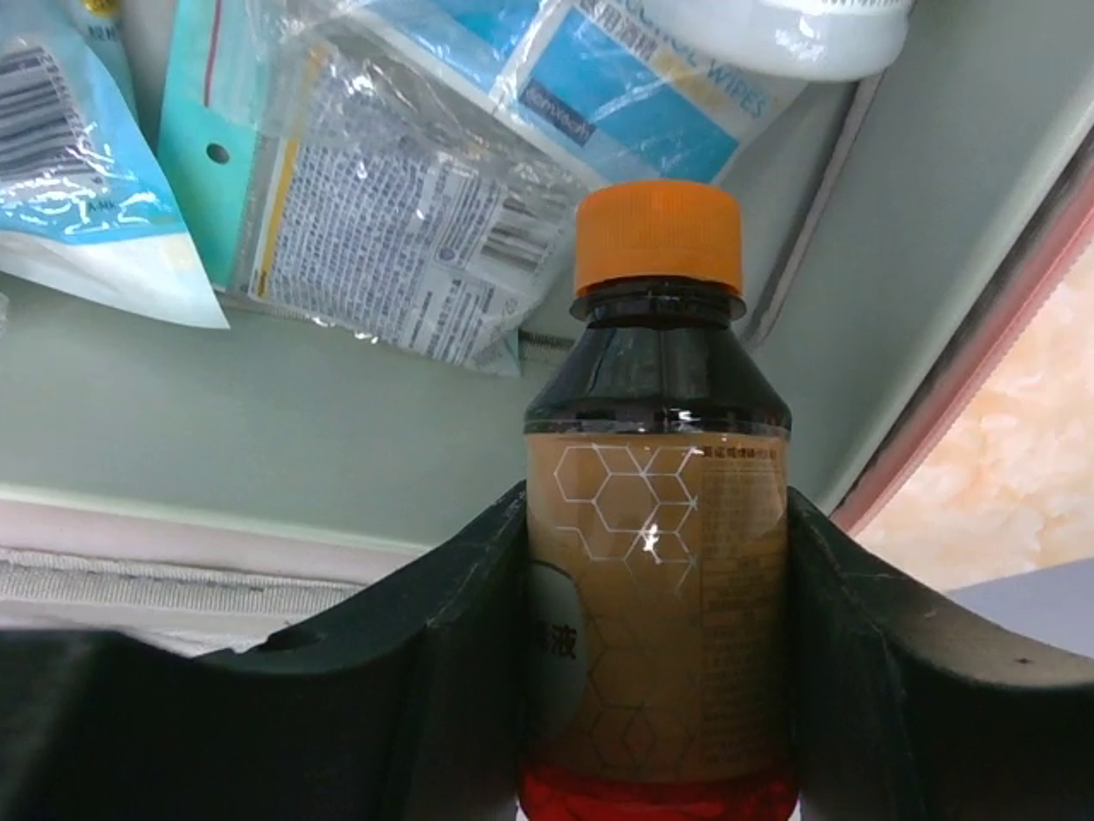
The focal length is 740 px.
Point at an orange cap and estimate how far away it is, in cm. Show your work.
Pixel: (657, 223)
Endpoints: (576, 237), (741, 237)
Apparent size = 741 - 576 = 165 px
Physical size ≈ 2.6 cm
Depth = focal length · physical size / apparent size = 740 · 2.6 / 165 = 11.7 cm
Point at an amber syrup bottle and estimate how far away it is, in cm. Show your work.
Pixel: (657, 419)
Endpoints: (529, 501), (785, 501)
Apparent size = 785 - 529 = 256 px
Physical size ≈ 3.9 cm
Depth = focal length · physical size / apparent size = 740 · 3.9 / 256 = 11.3 cm
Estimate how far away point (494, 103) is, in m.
0.151
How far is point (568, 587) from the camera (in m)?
0.106
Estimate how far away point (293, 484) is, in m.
0.168
